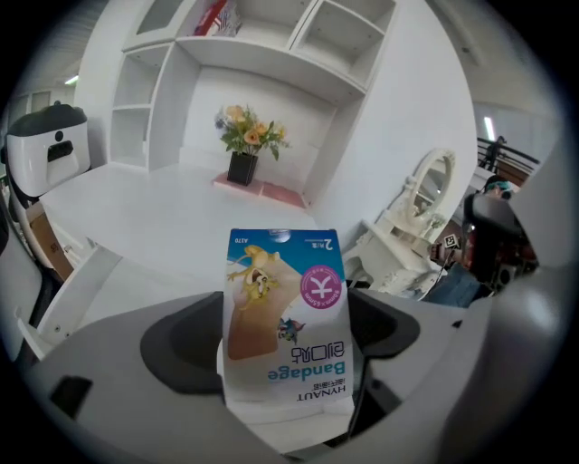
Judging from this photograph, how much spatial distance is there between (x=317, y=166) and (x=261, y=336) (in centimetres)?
66.9

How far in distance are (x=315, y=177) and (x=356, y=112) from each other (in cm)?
31.9

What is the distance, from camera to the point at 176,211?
0.954 feet

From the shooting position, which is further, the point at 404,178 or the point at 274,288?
the point at 404,178

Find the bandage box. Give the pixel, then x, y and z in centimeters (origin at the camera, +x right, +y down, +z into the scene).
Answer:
(285, 313), at (-0.1, 5.6, 8.2)

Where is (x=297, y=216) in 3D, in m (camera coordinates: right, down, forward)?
(0.036, -0.050, 0.510)

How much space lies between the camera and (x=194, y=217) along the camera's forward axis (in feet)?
0.994

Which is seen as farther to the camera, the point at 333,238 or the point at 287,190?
the point at 287,190

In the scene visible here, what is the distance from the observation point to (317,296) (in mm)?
88

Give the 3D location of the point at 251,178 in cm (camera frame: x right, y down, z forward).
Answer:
(-16.0, -22.0, 56.8)

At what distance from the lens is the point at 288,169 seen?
66.6cm

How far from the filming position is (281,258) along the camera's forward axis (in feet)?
0.321

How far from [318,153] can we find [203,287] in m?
0.705

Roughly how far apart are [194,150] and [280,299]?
0.790m

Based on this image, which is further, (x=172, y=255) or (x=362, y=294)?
(x=172, y=255)

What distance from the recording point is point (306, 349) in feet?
0.235

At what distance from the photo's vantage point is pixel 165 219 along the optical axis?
0.255 meters

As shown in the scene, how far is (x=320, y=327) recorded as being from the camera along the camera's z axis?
0.079 meters
